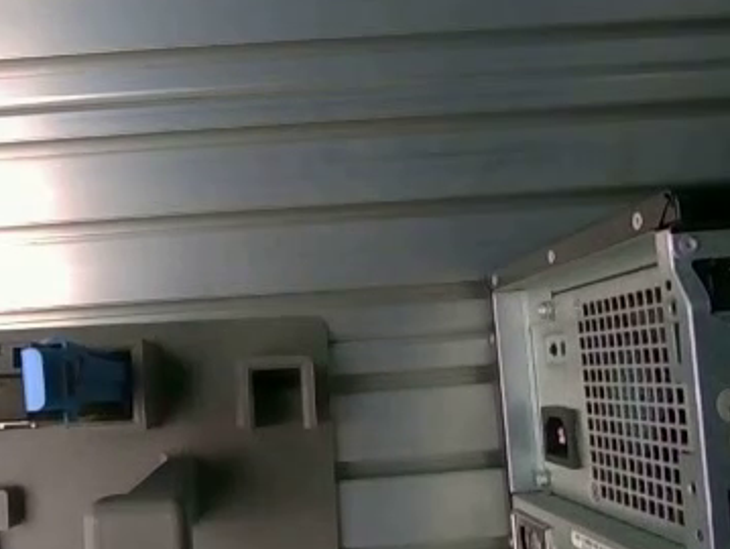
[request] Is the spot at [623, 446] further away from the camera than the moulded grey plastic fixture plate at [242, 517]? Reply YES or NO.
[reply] NO
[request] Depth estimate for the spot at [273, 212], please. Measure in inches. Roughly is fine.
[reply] 15 inches
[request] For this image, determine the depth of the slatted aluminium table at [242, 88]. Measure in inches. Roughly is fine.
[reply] 15 inches
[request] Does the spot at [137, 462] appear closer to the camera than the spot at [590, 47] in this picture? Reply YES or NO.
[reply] YES
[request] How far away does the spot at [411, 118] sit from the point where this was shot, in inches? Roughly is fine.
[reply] 15 inches
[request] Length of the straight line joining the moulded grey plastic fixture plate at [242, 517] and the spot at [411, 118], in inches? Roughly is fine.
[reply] 8 inches
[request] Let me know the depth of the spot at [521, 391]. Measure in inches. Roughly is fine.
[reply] 15 inches
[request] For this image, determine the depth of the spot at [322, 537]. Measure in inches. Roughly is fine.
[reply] 14 inches
